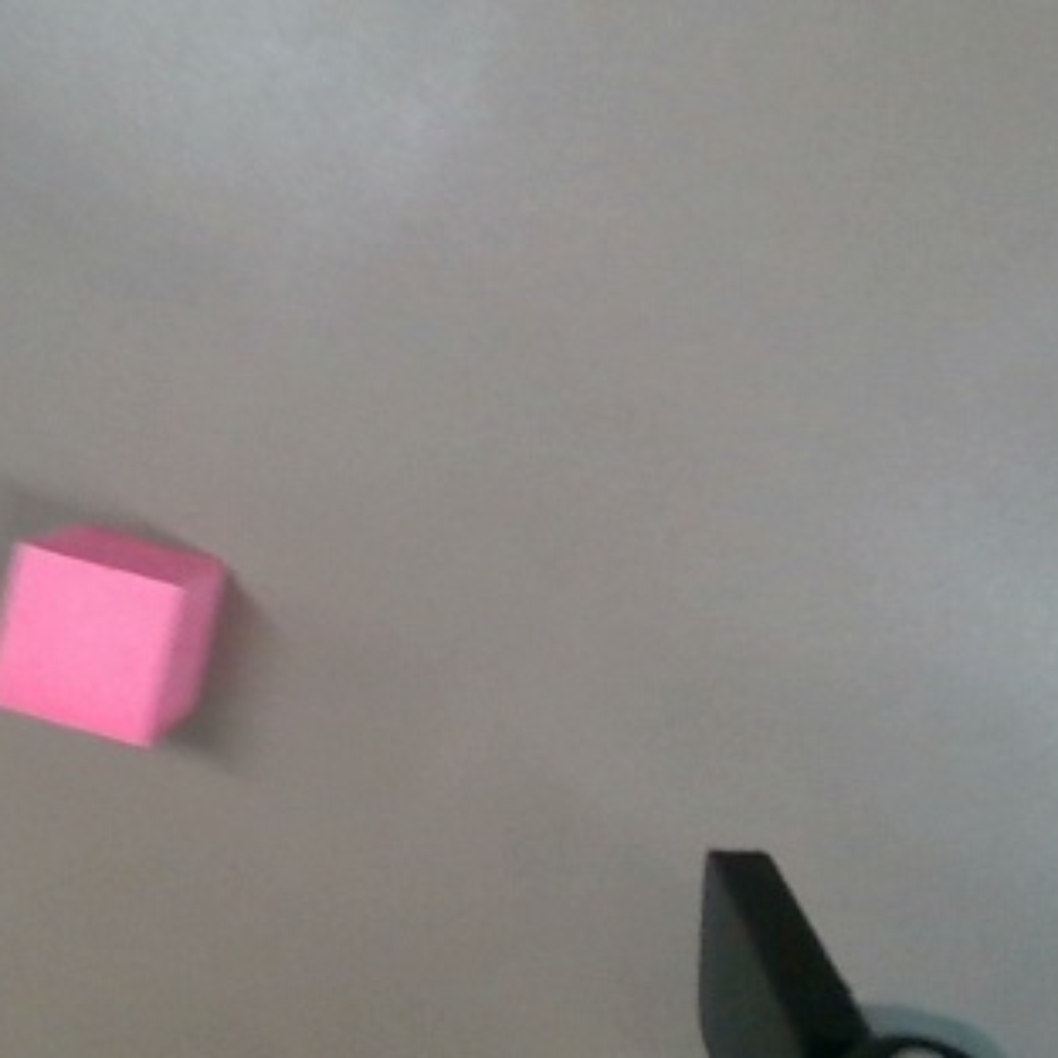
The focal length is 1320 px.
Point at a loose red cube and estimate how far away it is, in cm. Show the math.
Position in the image: (103, 635)
Endpoints: (78, 731), (130, 535)
Size in the image = sqrt((130 - 78)**2 + (731 - 535)**2) = 203 px
Physical size ~ 7.4 cm
Distance from the camera = focal length * physical size / size in the image = 1320 * 7.4 / 203 = 48.1 cm
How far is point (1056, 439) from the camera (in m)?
0.469
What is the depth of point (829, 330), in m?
0.477
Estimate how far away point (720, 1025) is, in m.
0.143
